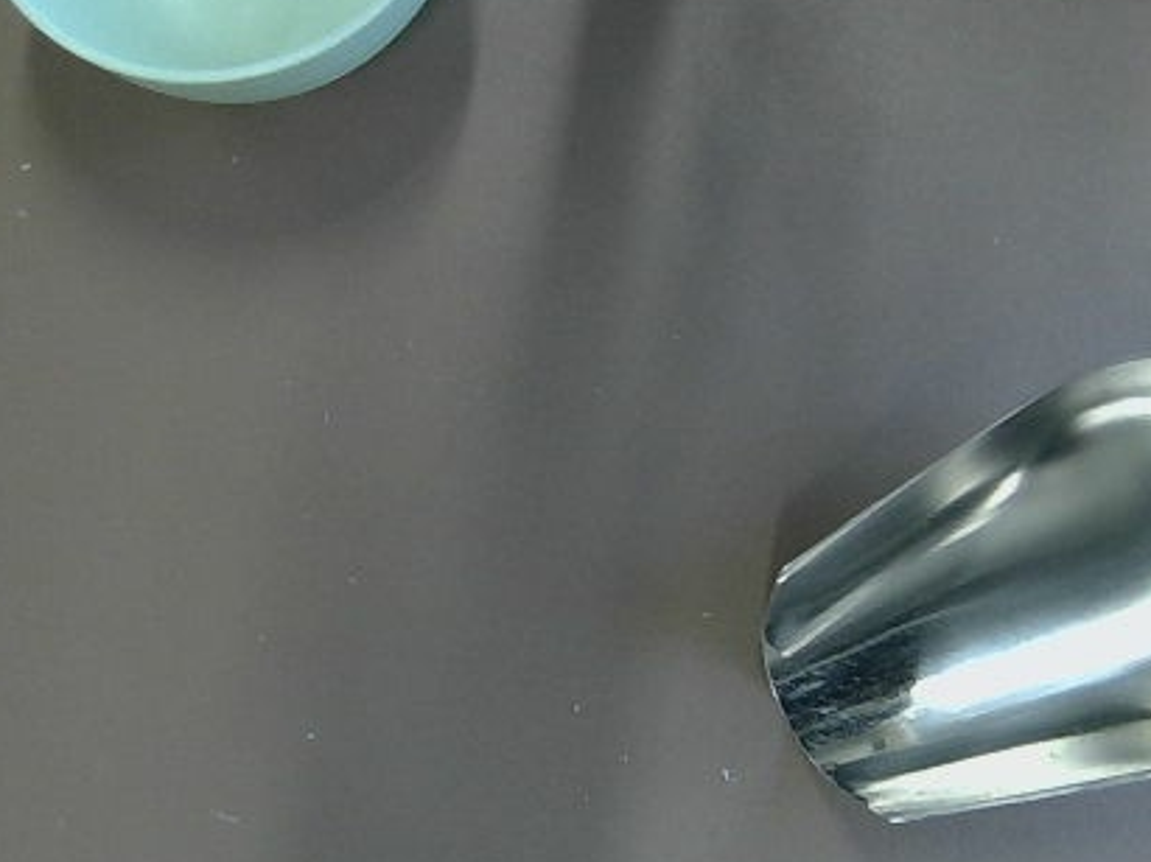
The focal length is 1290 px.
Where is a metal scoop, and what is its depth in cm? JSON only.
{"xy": [1141, 580], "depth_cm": 30.9}
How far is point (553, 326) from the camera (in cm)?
36.8
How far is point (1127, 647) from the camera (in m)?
0.313
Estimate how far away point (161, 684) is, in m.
0.367
